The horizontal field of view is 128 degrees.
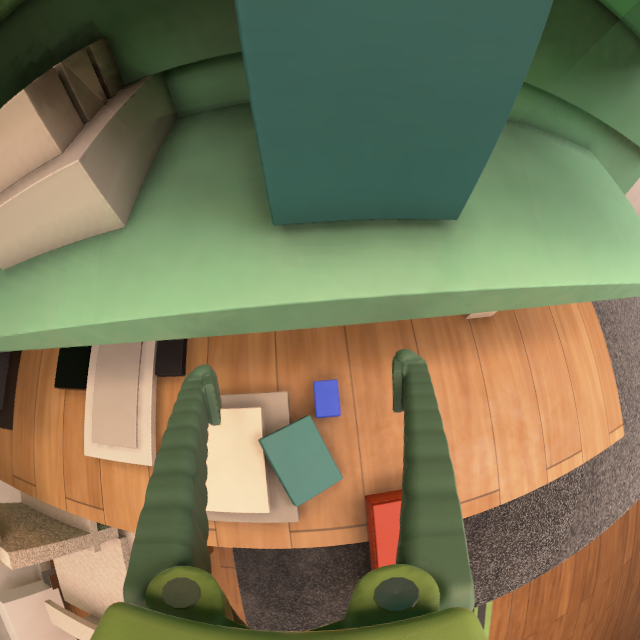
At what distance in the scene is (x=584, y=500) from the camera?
14.03 inches

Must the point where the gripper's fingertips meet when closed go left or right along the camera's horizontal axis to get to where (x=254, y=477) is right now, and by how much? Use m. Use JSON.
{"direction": "left", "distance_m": 0.087}

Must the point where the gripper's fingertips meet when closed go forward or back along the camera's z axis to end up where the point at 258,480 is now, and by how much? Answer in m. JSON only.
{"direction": "forward", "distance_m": 0.151}

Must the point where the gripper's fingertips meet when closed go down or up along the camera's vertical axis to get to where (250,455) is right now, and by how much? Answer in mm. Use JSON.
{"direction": "down", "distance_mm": 156}

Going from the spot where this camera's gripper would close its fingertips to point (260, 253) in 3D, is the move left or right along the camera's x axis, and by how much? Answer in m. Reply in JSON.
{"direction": "left", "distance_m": 0.032}

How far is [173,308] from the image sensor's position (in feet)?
0.619

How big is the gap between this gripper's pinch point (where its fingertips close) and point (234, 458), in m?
0.260

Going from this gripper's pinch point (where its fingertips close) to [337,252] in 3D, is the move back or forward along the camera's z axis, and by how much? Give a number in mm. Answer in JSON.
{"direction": "back", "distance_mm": 22}

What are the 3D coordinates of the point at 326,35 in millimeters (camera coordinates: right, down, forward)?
(3, -125, 81)

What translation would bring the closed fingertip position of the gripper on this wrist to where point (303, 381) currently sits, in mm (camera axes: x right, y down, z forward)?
(-16, 56, 259)

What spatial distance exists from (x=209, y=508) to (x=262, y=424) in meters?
0.168

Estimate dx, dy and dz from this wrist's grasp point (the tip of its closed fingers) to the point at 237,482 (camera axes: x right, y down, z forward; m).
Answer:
(-0.114, 0.198, 0.148)

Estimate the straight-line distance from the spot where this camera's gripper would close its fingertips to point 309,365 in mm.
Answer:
272

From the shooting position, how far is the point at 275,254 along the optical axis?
205 mm

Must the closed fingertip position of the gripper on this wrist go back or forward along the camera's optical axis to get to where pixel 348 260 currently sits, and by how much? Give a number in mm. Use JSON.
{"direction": "back", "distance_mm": 25}

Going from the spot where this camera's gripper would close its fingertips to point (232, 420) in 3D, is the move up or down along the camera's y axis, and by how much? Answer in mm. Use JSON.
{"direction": "down", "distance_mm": 107}

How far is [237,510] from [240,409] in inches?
6.47

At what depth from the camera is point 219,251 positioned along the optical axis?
0.207 m

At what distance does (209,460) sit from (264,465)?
8.9 cm

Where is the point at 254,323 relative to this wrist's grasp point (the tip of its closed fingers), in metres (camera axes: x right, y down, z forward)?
(-0.038, -0.047, -0.013)
